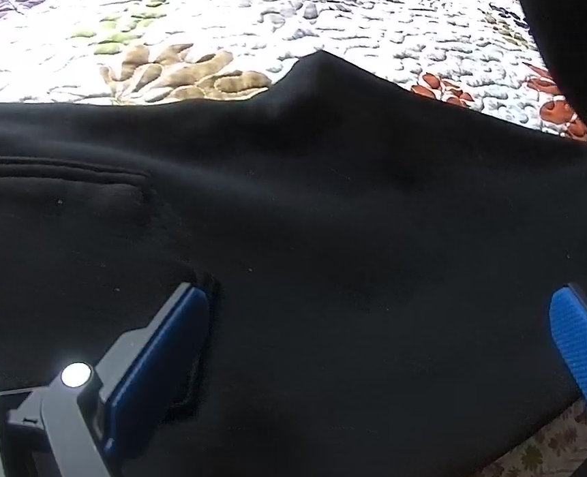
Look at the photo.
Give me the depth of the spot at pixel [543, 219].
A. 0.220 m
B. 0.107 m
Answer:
A. 0.220 m
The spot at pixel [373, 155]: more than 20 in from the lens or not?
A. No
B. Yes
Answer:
A. No
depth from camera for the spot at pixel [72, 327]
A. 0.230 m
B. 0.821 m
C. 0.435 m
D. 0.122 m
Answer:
D. 0.122 m
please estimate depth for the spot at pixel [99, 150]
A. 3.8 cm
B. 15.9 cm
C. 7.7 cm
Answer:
B. 15.9 cm
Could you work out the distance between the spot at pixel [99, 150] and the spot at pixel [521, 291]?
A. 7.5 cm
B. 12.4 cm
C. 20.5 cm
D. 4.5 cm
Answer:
C. 20.5 cm
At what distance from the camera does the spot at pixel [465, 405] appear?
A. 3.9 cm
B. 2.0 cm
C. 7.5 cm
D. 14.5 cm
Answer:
D. 14.5 cm
